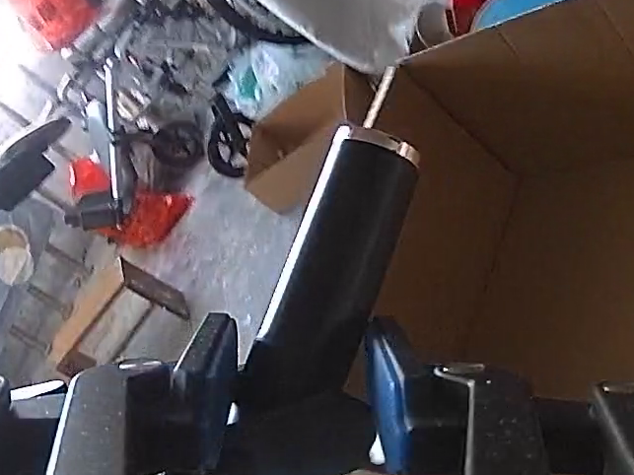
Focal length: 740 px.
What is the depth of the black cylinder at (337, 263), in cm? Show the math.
Real size ≈ 6.7 cm
Edges: (283, 404), (388, 135)
Apparent size = √((388 - 283)² + (404 - 135)²) = 289 px
Depth = focal length · real size / apparent size = 740 · 6.7 / 289 = 17.2 cm
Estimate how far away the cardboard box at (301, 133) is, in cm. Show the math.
Real size ≈ 34.5 cm
Edges: (257, 197), (347, 68)
Apparent size = √((347 - 257)² + (197 - 68)²) = 157 px
Depth = focal length · real size / apparent size = 740 · 34.5 / 157 = 162.6 cm
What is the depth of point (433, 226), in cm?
39.6
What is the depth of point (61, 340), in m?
1.79
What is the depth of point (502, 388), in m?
0.09
